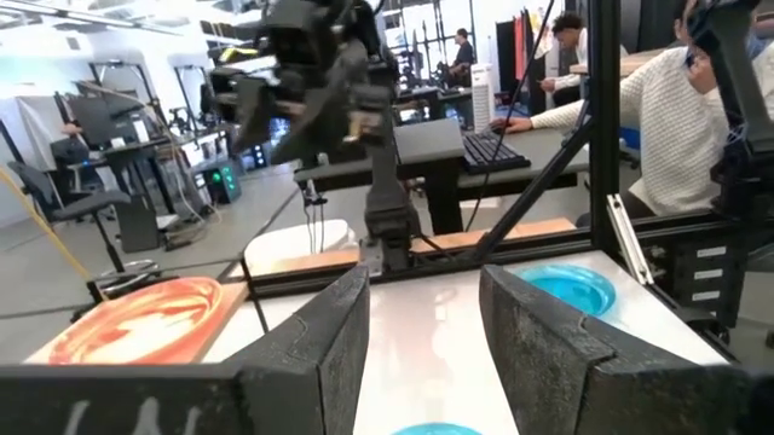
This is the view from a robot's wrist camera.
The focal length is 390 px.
How should I move — left/right, up/down — so the gripper aims at the orange plate located at [146, 328]? Answer in inches. Reply in plain English. -> Move 10.5 in left and 7.4 in down to align with the orange plate located at [146, 328].
What's the distance to the orange plate located at [146, 328] from the camera position? Answer in inches. Reply in plain English. -> It's roughly 16.0 in from the lens.
